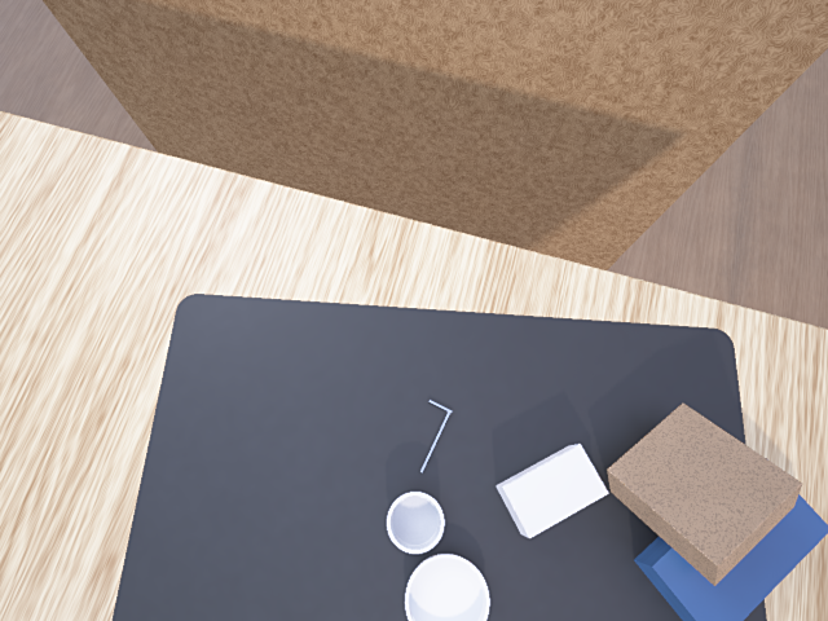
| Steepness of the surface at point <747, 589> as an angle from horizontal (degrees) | 0 |
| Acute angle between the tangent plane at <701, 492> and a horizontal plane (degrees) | 34 |
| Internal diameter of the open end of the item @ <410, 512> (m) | 0.03 |
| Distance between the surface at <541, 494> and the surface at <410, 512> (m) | 0.09 |
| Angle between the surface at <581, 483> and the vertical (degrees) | 90 |
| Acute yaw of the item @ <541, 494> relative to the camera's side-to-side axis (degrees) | 27 |
